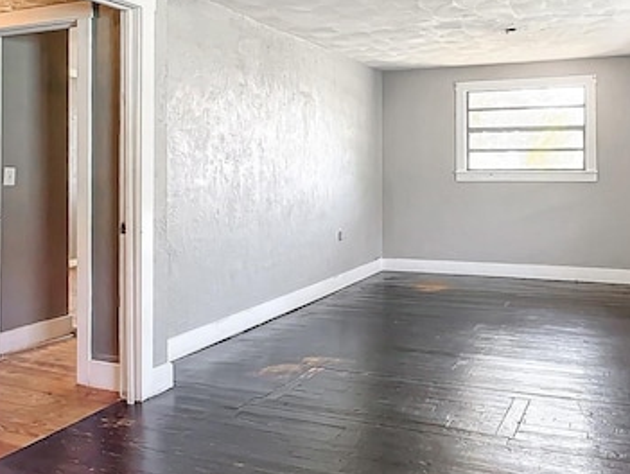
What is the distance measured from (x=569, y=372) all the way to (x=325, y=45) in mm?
3463

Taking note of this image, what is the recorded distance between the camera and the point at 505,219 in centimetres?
683

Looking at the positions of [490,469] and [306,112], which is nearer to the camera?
[490,469]

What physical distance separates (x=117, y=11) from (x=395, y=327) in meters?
2.85

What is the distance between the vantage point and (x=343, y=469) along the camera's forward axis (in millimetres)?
2729

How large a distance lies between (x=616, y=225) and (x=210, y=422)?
4.75m

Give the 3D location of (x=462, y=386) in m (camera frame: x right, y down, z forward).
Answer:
(0.81, 0.80, 3.60)

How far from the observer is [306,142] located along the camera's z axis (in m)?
5.74

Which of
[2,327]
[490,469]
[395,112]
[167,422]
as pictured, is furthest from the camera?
[395,112]

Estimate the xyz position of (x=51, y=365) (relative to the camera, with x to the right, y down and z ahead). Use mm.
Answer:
(-1613, 772, 4389)

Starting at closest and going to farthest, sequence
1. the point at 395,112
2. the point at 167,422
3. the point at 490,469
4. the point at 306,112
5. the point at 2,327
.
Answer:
the point at 490,469
the point at 167,422
the point at 2,327
the point at 306,112
the point at 395,112

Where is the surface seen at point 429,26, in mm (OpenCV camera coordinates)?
(890, -1632, 4883)

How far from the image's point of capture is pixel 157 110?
139 inches

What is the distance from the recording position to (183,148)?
4222 mm

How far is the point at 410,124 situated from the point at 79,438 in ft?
16.6

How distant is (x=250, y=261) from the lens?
16.5 feet

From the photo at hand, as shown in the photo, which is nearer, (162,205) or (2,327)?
(162,205)

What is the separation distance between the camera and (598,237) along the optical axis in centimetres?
644

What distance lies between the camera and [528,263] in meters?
6.77

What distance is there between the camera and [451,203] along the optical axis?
710cm

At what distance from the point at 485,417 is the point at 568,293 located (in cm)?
315

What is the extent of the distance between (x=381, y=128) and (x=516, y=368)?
4.06 m

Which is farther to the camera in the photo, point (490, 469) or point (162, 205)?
point (162, 205)
